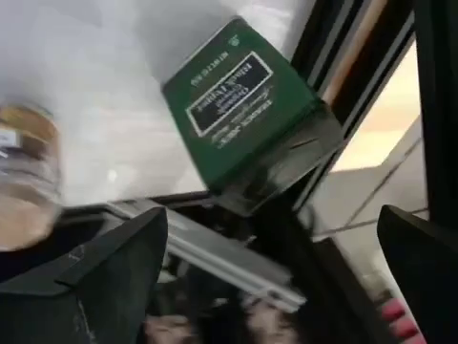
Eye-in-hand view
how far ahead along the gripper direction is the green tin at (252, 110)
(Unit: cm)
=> Something like 4.8 cm.
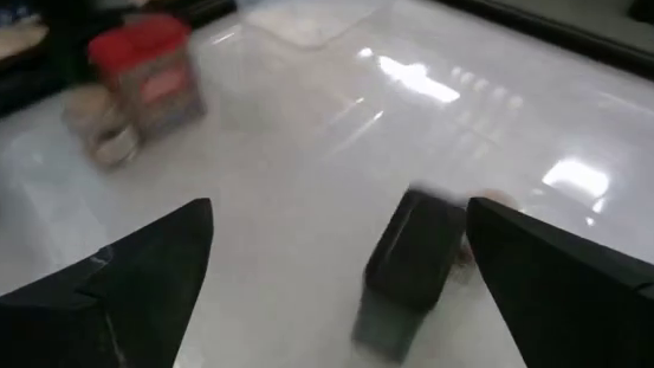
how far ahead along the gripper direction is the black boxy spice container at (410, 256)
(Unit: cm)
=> Something like 4.8 cm.
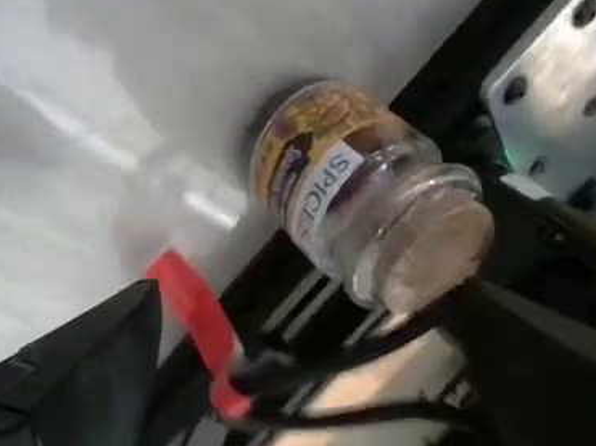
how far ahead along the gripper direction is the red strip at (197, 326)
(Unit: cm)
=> Something like 2.0 cm.
